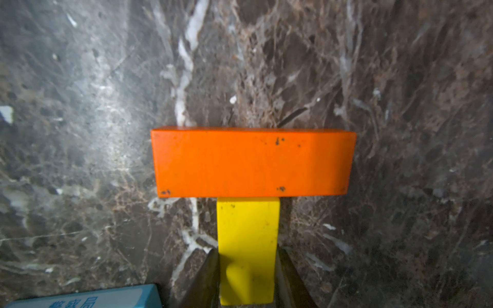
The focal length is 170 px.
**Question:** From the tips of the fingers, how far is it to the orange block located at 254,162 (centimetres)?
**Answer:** It's 5.3 centimetres.

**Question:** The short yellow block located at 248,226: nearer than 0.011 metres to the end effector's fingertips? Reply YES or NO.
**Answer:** NO.

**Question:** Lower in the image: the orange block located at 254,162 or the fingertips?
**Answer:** The fingertips are lower in the image.

